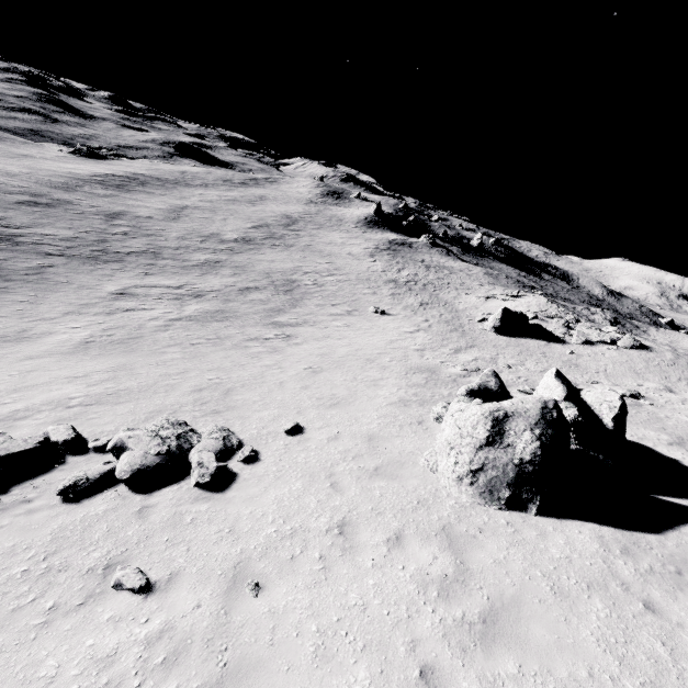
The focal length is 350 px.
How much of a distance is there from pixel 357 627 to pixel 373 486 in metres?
3.51

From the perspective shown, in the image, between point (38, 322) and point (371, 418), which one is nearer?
point (371, 418)

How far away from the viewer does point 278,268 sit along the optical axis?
4118 cm

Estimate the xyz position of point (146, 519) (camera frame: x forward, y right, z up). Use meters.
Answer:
(7.23, -4.06, -3.61)

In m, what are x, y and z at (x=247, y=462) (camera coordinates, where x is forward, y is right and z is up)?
(9.40, -2.58, -3.17)

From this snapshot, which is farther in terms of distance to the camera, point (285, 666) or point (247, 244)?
point (247, 244)

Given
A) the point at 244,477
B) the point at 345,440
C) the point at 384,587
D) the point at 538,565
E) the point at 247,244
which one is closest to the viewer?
the point at 384,587

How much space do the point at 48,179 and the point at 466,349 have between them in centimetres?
6403

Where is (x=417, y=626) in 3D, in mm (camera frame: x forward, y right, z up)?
(5367, 1129, -4315)

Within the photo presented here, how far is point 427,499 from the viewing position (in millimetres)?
8327

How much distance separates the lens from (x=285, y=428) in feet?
36.2

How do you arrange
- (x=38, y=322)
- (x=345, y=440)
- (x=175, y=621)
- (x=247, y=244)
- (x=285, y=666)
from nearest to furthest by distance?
(x=285, y=666) → (x=175, y=621) → (x=345, y=440) → (x=38, y=322) → (x=247, y=244)

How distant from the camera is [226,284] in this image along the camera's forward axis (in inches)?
1303

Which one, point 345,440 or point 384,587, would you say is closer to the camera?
point 384,587

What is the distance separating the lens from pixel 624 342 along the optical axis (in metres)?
26.6

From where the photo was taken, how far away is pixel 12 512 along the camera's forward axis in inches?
281

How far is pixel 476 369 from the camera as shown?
1959cm

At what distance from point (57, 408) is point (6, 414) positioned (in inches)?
50.1

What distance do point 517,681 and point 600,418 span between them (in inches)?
309

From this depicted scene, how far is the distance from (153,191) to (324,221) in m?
33.1

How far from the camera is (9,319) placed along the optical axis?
18462mm

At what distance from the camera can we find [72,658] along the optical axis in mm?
4710

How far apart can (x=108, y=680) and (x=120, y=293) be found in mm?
25817
